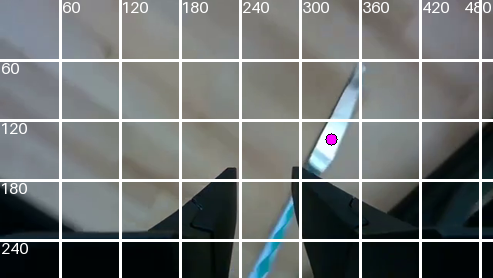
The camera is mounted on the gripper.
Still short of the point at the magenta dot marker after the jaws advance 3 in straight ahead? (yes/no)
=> Yes.
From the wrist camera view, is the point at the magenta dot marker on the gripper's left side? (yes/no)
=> No.
